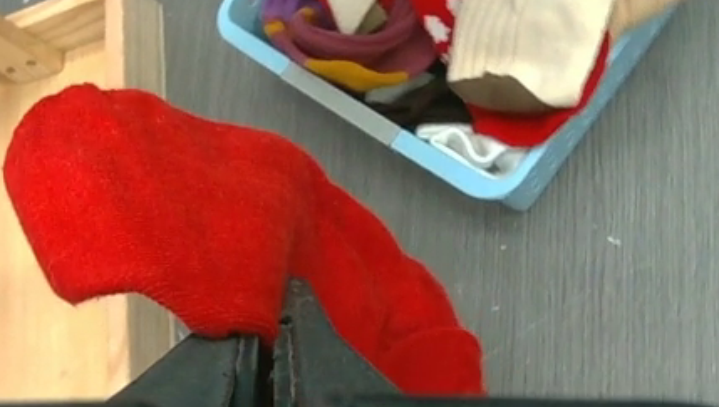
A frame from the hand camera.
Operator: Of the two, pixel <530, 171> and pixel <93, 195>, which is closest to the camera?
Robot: Pixel <93, 195>.
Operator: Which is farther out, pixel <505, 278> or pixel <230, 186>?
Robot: Pixel <505, 278>.
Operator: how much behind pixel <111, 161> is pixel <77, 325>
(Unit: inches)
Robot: Around 15.3 in.
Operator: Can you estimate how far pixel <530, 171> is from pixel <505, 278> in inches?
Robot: Around 3.7 in.
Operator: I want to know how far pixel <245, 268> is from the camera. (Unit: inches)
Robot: Around 4.5 in.
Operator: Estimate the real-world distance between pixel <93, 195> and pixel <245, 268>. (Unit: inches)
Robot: Around 1.0 in.
